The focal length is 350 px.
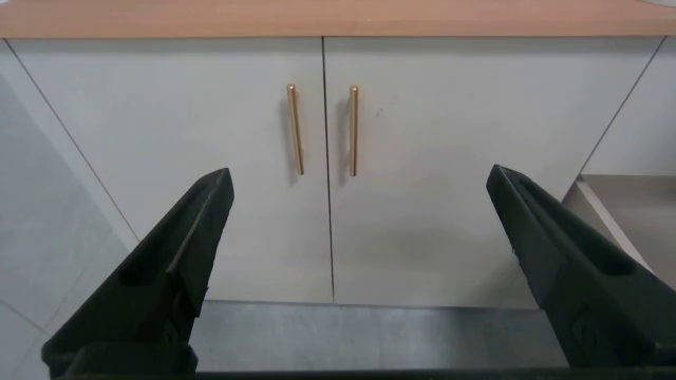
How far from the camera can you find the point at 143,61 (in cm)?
43.8

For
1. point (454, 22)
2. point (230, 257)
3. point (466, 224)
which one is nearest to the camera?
point (454, 22)

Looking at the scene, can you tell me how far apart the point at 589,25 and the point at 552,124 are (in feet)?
0.428

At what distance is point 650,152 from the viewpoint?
49.4 centimetres

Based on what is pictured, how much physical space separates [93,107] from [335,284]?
0.549 meters

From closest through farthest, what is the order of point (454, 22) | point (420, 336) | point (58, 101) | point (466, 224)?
point (454, 22)
point (58, 101)
point (466, 224)
point (420, 336)

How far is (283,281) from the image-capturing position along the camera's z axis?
0.776 metres

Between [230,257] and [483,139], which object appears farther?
[230,257]

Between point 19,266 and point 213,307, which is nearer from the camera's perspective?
point 19,266

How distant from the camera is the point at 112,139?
529 millimetres

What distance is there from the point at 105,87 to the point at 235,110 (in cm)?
17.6

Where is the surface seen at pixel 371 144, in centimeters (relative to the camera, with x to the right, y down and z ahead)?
(5.1, -7.0, 50.3)

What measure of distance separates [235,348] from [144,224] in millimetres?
410

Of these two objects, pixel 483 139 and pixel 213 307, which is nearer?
pixel 483 139

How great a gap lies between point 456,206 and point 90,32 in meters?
0.567

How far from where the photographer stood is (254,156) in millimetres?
531

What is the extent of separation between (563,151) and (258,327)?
0.788 m

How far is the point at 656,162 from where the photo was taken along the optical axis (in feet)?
1.661

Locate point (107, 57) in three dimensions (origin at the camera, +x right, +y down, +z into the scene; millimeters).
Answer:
(-290, -171, 439)

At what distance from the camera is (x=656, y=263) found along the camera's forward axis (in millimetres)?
672

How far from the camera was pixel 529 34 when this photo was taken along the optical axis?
1.227 feet

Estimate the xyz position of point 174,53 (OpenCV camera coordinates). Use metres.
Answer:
(-0.198, -0.171, 0.426)

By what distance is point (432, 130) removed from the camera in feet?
1.582
